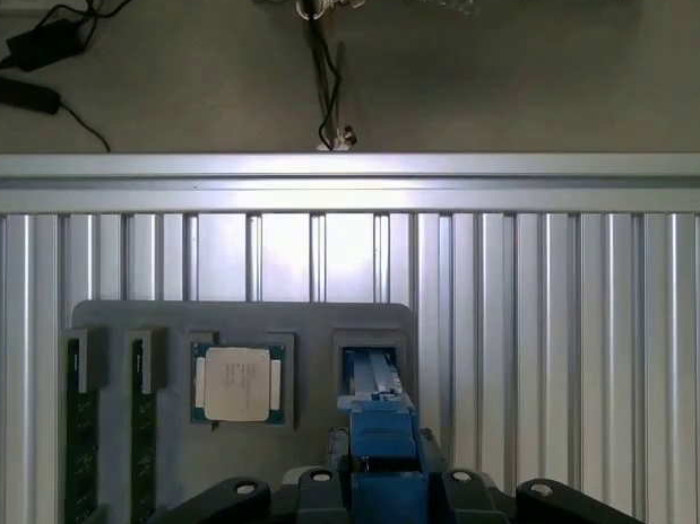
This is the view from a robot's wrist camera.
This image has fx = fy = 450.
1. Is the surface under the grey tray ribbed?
Yes, it has ridges and grooves.
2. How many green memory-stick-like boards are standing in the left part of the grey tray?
There are two green boards.
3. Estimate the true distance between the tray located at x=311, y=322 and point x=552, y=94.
111.8 centimetres.
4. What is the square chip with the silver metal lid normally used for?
Processing data in a computer
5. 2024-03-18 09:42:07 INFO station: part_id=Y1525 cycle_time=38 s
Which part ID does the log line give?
The part ID in the log line is Y1525.
